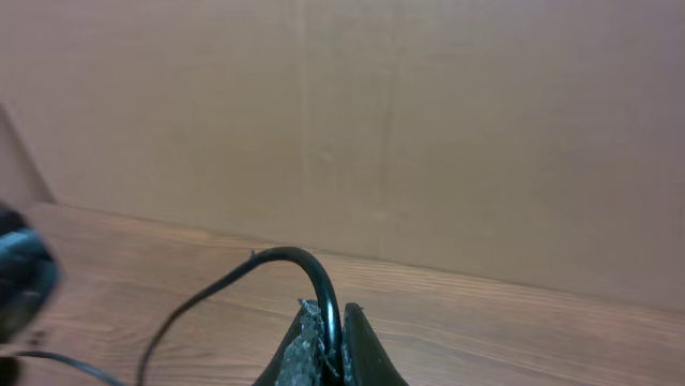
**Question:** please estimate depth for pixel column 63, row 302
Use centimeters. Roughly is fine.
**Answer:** approximately 64cm

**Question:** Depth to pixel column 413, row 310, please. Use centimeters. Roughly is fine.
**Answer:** approximately 59cm

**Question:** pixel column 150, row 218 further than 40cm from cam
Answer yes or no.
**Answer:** yes

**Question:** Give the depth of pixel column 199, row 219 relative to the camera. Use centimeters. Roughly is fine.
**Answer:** approximately 77cm

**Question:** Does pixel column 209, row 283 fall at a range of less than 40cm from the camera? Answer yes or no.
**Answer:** no

